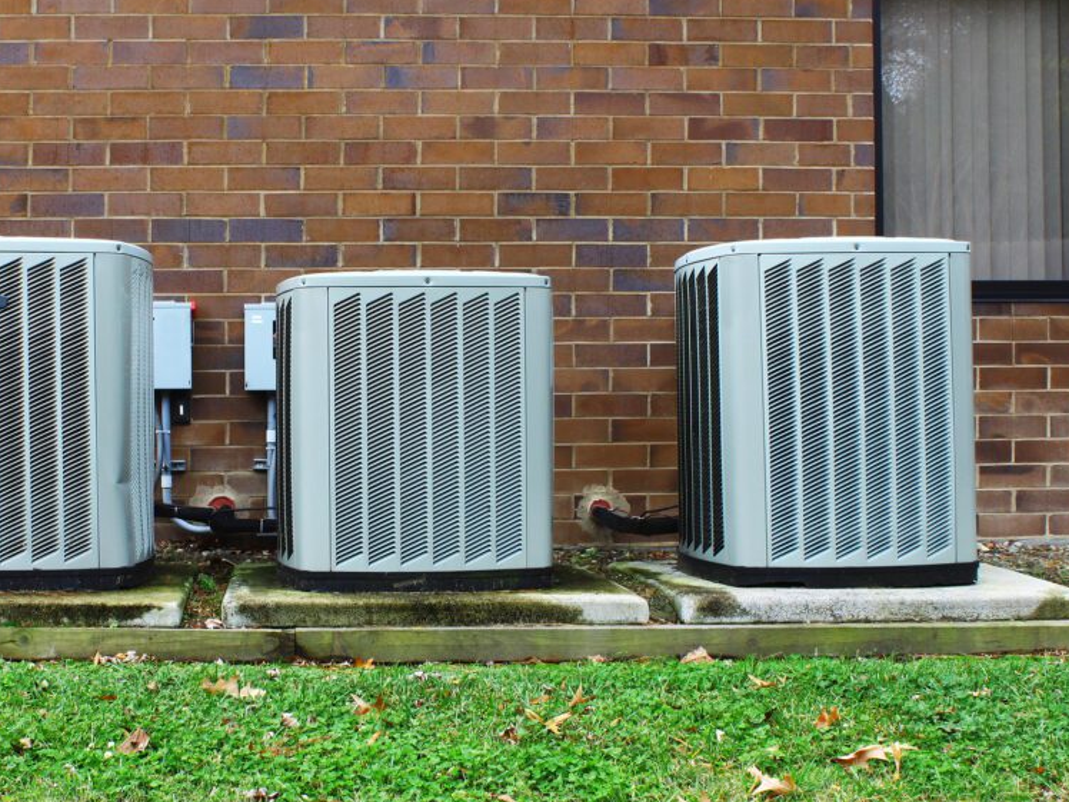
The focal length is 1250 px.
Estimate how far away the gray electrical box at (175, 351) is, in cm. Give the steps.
Edges: (173, 300), (173, 391)
True span: about 37.8 cm
Span in pixels = 391 - 300 = 91 px
Depth = focal length * true span / span in pixels = 1250 * 37.8 / 91 = 519.2 cm
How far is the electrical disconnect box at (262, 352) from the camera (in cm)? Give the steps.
Edges: (259, 302), (259, 393)
True span: about 37.9 cm
Span in pixels = 393 - 302 = 91 px
Depth = focal length * true span / span in pixels = 1250 * 37.9 / 91 = 520.6 cm
